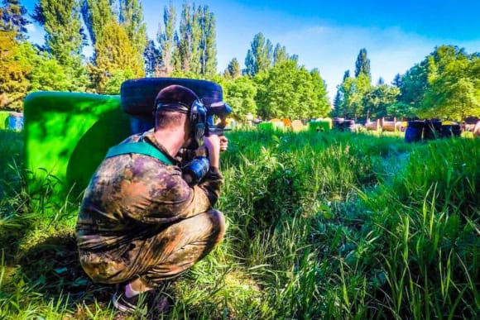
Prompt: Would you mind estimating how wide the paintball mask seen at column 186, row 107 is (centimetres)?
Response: around 17.2 centimetres

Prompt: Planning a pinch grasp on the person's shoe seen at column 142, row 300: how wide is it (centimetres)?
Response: around 9.2 centimetres

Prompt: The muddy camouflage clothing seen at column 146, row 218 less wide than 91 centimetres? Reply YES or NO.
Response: YES

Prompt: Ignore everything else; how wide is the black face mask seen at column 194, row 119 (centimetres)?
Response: around 18.5 centimetres

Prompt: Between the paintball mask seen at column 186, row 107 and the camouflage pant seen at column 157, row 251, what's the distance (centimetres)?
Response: around 60.4 centimetres

